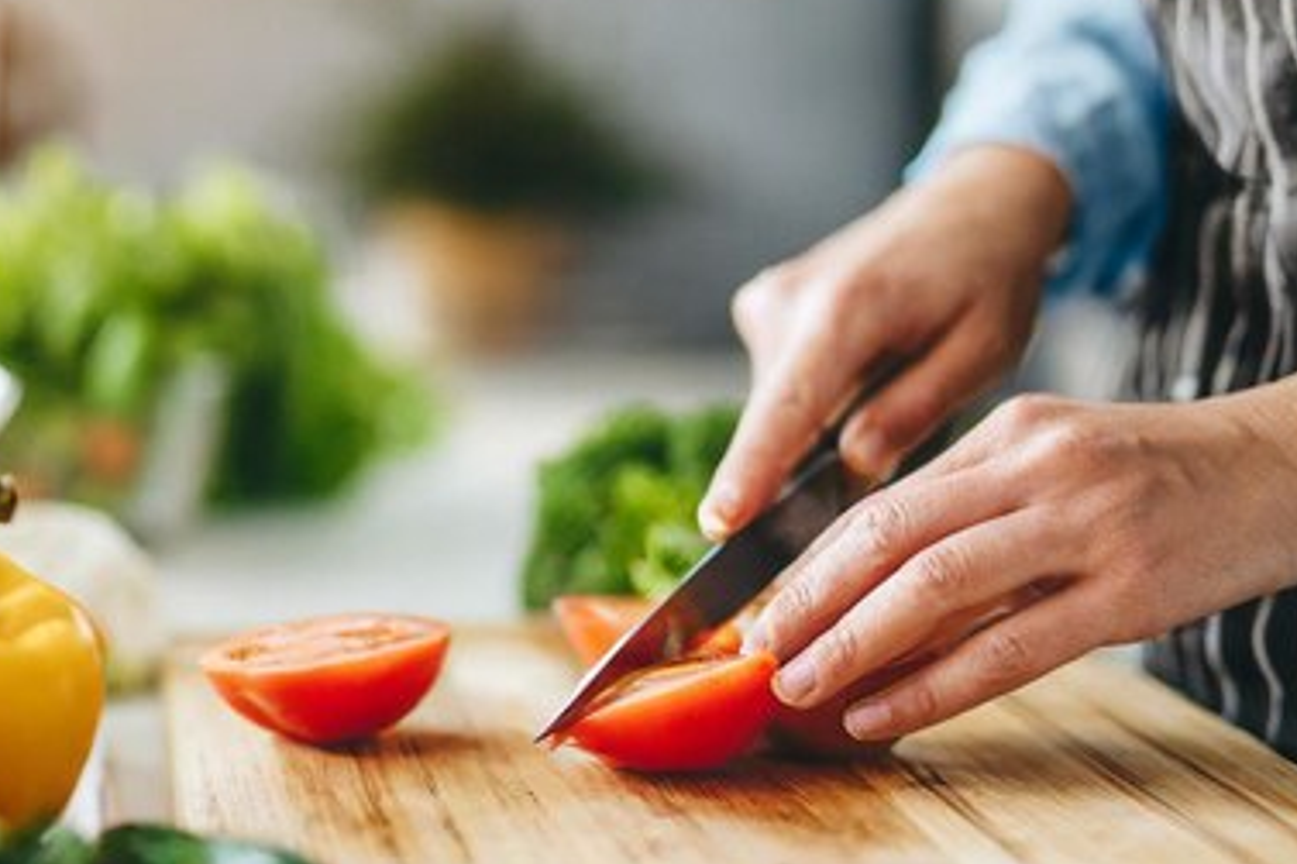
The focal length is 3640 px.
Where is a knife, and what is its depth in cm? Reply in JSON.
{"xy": [741, 559], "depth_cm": 92.5}
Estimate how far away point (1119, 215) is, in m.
1.070
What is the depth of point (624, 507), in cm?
106.7
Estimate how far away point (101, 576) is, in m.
1.057
